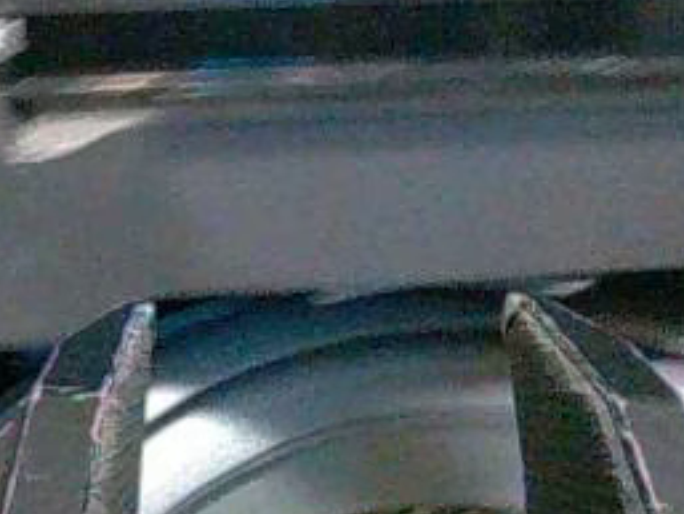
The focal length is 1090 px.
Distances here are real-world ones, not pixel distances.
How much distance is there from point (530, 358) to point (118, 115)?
215mm

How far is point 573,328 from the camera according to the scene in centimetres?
10.3

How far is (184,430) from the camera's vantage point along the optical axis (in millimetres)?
417

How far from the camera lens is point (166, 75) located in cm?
30.6

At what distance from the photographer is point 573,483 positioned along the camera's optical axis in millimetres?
87

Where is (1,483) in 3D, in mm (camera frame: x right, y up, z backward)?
(-25, -17, -78)

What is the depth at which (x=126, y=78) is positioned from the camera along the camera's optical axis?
30.6 centimetres

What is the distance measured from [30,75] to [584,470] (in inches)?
10.00

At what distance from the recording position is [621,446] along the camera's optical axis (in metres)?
0.080

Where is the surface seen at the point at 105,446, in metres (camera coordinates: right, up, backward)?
(-0.018, -0.014, -0.082)

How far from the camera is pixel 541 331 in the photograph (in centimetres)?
10.0

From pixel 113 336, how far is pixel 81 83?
218 millimetres

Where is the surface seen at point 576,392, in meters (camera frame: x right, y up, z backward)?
(0.018, -0.010, -0.087)

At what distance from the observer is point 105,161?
0.293 m

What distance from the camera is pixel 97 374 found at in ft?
0.286
